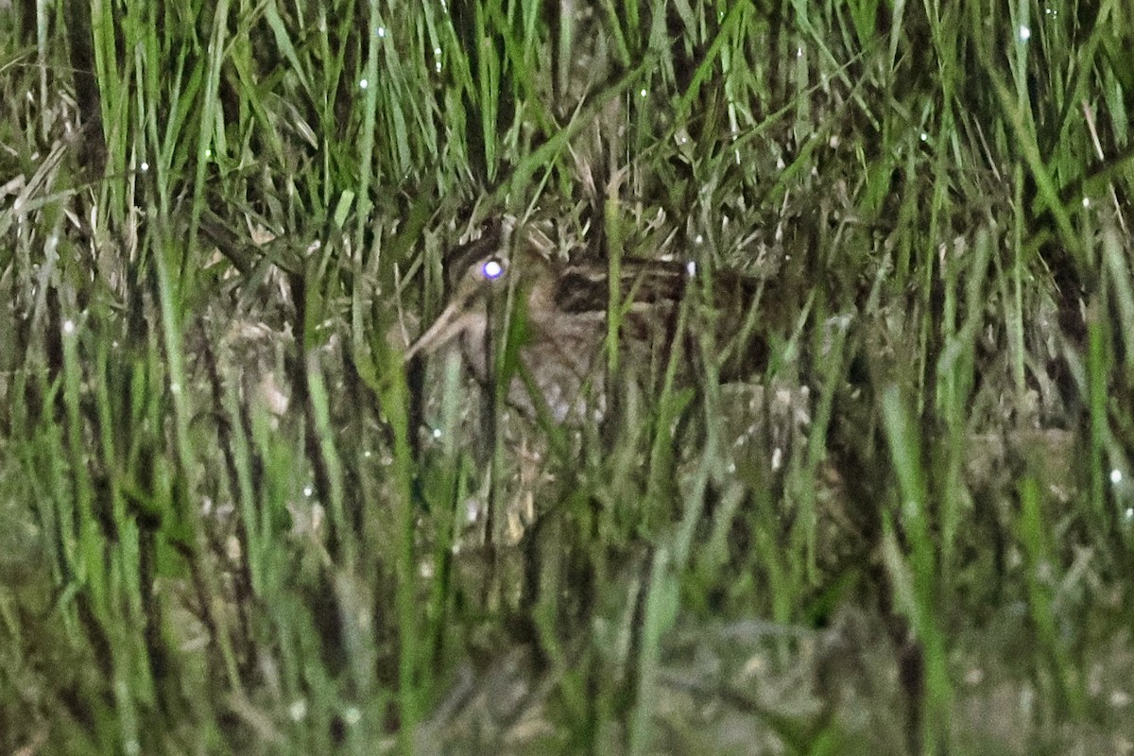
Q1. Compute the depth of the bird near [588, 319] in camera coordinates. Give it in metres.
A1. approx. 0.911 m

